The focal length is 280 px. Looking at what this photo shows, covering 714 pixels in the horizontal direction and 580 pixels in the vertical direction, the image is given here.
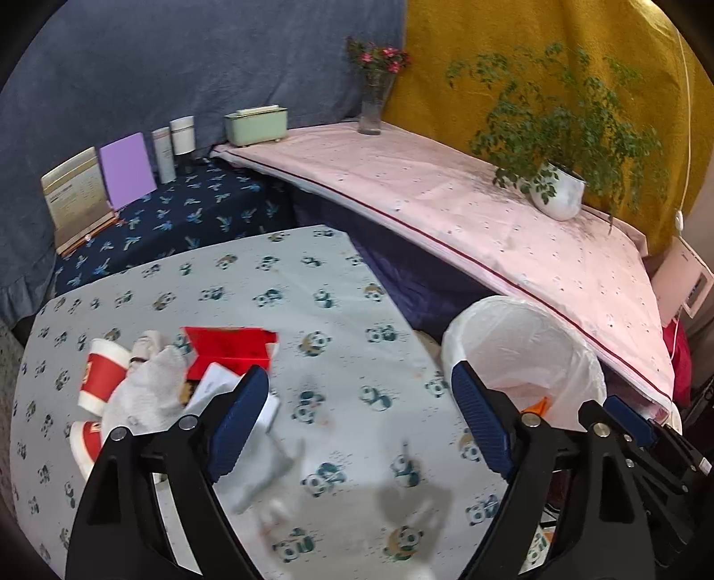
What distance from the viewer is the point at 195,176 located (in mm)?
737

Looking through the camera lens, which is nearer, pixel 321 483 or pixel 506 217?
pixel 321 483

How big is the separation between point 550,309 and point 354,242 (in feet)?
1.790

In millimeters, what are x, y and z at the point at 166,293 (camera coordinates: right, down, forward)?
(-280, 5, 330)

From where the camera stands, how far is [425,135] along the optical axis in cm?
101.9

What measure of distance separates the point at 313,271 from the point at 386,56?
2.964 feet

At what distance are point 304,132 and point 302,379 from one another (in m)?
0.944

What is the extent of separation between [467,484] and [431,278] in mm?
518

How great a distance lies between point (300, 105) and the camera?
2.985 ft

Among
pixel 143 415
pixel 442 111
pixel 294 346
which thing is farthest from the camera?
pixel 442 111

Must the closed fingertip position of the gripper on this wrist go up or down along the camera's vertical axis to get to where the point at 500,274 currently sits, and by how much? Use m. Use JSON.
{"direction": "up", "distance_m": 0.059}

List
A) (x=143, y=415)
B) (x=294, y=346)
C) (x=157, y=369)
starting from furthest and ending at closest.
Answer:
1. (x=294, y=346)
2. (x=157, y=369)
3. (x=143, y=415)

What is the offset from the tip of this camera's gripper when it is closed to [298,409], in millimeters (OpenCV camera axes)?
(-57, 80, 111)

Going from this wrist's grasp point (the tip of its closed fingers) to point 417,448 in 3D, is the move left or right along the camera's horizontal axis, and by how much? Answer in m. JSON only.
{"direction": "right", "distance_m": 0.056}

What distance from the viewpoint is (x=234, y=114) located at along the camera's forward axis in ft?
2.214

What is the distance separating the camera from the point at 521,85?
1.709 feet

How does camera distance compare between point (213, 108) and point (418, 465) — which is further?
point (213, 108)

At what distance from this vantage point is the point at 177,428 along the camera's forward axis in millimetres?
64

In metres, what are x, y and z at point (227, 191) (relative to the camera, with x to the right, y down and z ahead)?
(-0.356, -0.269, 0.655)

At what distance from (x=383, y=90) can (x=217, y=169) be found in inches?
27.50

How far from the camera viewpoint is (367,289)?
0.373 m

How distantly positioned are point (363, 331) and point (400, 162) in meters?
0.587

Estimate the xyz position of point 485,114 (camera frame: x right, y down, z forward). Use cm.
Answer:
(46.4, -63.9, 77.3)

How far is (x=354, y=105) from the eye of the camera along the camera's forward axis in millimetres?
1054

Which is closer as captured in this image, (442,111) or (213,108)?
(213,108)

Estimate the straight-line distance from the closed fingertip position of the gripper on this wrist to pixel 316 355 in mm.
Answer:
169

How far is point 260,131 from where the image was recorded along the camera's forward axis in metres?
0.729
